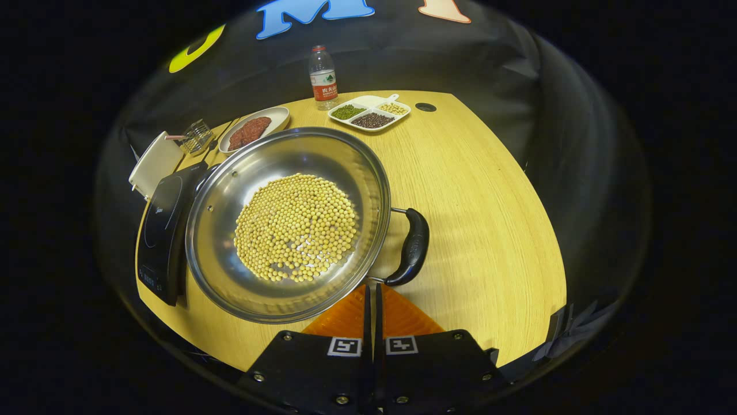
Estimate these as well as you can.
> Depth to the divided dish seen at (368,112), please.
Relative to the camera, the divided dish seen at (368,112) sits at a depth of 0.359 meters.
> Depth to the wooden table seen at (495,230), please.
Relative to the camera, the wooden table seen at (495,230) sits at a depth of 0.210 meters.
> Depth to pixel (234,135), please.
Relative to the camera, pixel (234,135) sits at a depth of 0.359 meters.
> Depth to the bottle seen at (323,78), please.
Relative to the camera, the bottle seen at (323,78) sits at a depth of 0.317 meters.
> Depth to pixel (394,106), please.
Relative to the camera, pixel (394,106) sits at a depth of 0.371 meters.
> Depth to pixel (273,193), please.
Relative to the camera, pixel (273,193) sits at a depth of 0.240 meters.
